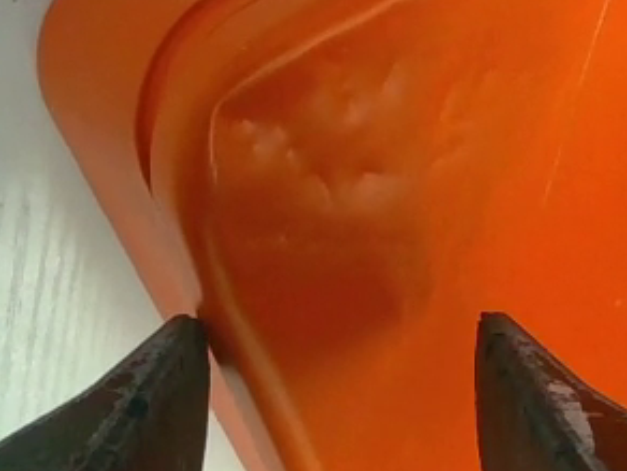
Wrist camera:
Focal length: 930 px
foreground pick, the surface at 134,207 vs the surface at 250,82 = the surface at 250,82
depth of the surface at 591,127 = 6 in
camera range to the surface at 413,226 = 6 in
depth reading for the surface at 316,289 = 5 in
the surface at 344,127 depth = 5 in
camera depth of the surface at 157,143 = 5 in
